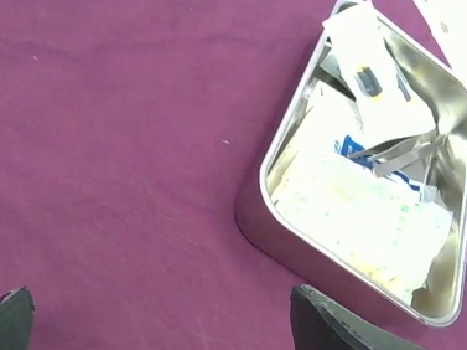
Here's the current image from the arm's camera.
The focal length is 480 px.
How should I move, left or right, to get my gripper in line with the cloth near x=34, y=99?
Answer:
left
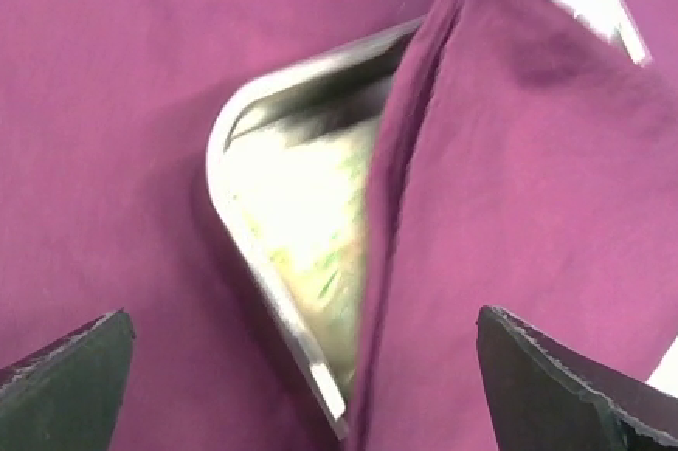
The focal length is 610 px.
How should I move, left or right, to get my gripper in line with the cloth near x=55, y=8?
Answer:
left
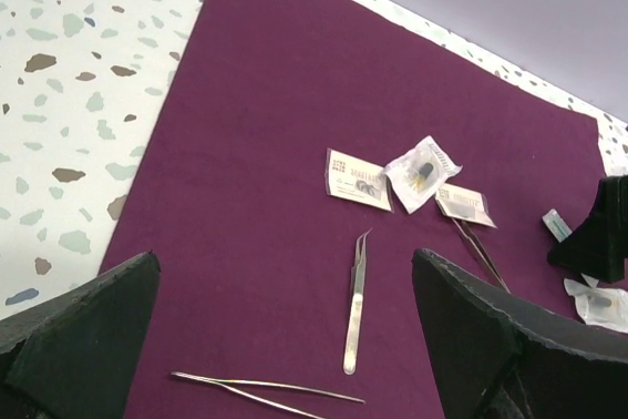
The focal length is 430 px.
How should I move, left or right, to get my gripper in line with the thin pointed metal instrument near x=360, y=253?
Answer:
right
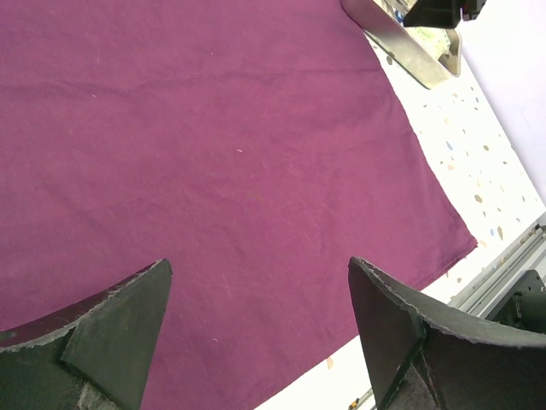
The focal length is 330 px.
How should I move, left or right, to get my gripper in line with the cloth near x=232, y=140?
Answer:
left
